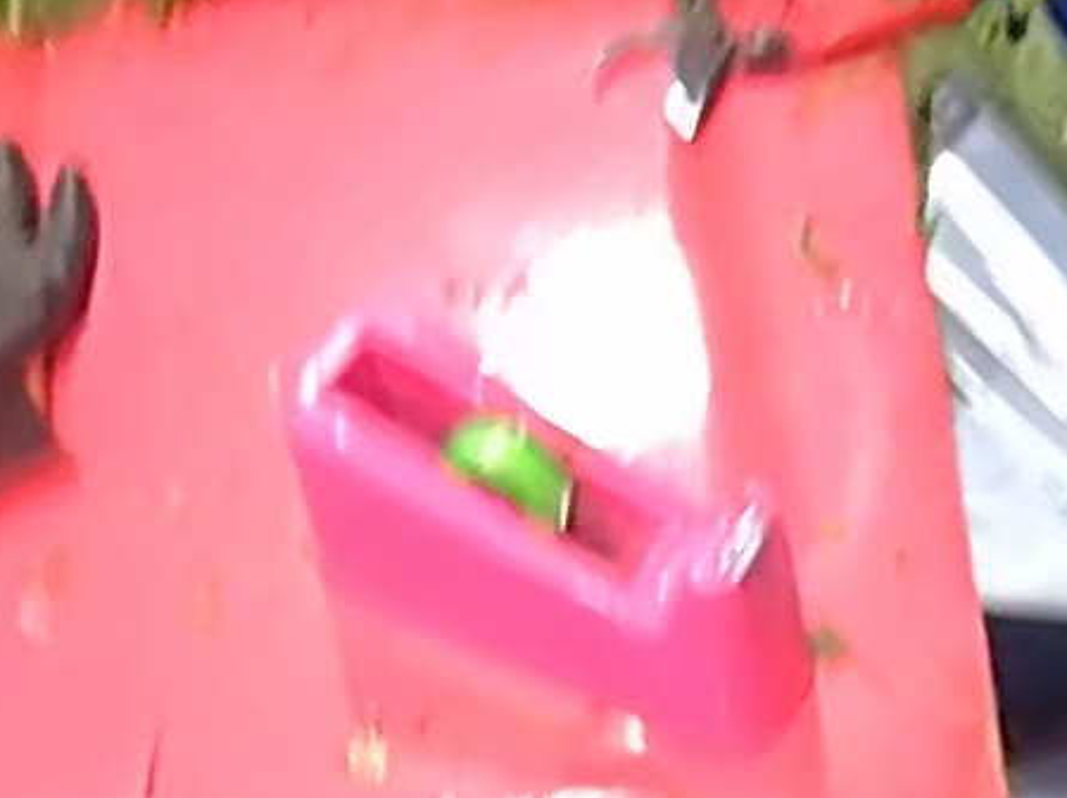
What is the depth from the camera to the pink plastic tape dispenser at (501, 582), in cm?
59.1
